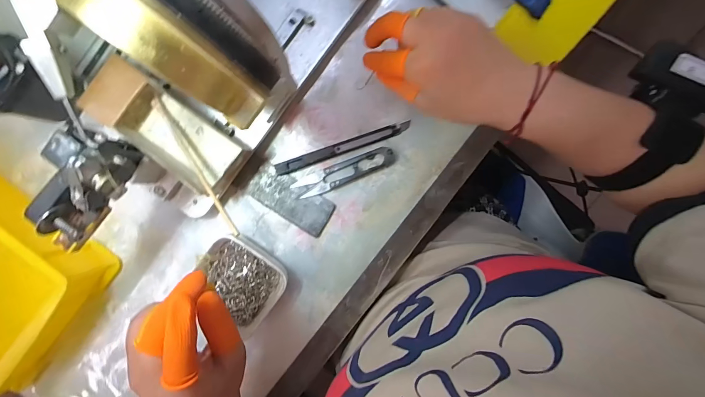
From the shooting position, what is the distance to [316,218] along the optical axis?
0.329 metres

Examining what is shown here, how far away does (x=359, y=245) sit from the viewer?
1.104ft

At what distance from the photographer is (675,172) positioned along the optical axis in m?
0.241

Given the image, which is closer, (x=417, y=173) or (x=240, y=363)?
(x=240, y=363)

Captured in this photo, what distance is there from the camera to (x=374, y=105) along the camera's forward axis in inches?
12.85

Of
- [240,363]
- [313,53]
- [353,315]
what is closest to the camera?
[240,363]

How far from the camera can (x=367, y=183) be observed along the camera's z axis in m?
0.333

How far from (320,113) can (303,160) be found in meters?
0.050

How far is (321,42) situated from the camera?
306 millimetres

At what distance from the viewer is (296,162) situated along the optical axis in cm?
32.4

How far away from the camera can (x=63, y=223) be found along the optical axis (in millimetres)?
207

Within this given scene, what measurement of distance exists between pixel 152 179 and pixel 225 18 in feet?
0.683

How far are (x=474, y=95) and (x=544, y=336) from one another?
0.169 meters

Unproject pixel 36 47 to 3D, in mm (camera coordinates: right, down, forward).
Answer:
(-150, -71, 158)

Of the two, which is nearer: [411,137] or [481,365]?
[481,365]

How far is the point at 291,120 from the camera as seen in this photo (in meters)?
0.328

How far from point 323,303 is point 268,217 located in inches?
4.05

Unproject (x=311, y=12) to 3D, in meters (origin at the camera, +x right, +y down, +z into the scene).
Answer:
(-0.038, -0.169, 0.304)

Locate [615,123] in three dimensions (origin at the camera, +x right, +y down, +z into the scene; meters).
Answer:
(0.190, -0.054, 0.241)

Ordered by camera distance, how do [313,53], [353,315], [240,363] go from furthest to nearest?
[353,315] → [313,53] → [240,363]

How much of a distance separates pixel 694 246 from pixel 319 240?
0.904 ft

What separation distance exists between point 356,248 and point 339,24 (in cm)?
21.2
